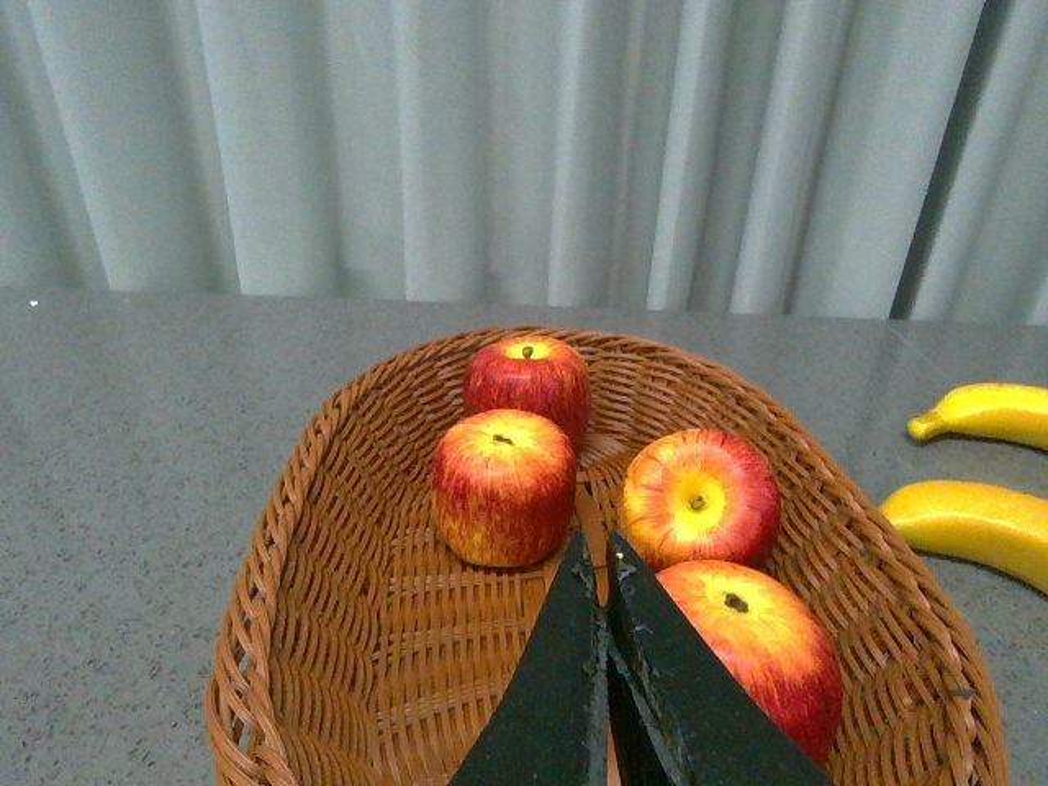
Input: Does the apple seen at (503, 462) measure less than 10 centimeters from side to side?
Output: yes
Input: So how far away from us is the banana basket seen at (369, 647) in this picture?
Output: 25.7 centimeters
